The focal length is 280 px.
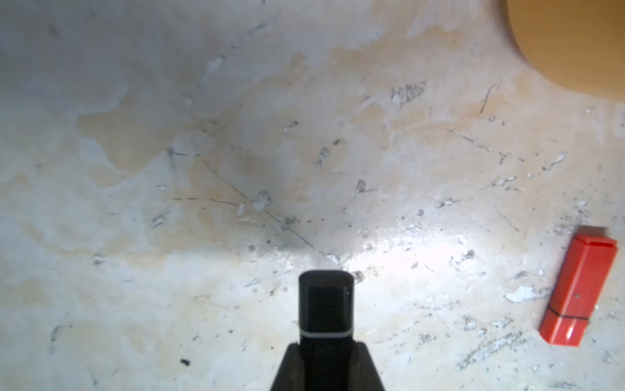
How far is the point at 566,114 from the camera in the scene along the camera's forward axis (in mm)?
109

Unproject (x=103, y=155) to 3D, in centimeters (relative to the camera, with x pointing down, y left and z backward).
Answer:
(-1.7, 9.1, -13.0)

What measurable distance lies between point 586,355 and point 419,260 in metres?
0.112

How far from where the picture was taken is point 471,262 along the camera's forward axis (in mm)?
130

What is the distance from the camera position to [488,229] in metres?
0.125

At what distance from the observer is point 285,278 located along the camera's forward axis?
140mm

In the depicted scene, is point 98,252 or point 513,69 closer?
point 513,69

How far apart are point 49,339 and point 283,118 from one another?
0.557 ft

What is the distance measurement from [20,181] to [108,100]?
0.188 ft

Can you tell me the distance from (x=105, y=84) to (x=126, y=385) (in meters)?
0.152

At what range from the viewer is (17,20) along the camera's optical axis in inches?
4.66

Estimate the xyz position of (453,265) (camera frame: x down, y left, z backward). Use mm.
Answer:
(33, -70, -131)

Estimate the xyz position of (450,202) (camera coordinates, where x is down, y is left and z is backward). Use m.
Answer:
(0.003, -0.064, -0.123)

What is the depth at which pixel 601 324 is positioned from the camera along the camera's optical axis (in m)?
0.133

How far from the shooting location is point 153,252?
0.463ft

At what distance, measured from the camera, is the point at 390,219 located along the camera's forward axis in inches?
5.01

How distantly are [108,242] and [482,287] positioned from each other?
18.6 centimetres

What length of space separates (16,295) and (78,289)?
3.3 centimetres

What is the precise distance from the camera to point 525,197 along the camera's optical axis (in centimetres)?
11.9

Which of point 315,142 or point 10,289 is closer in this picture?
point 315,142

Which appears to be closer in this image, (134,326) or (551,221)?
(551,221)
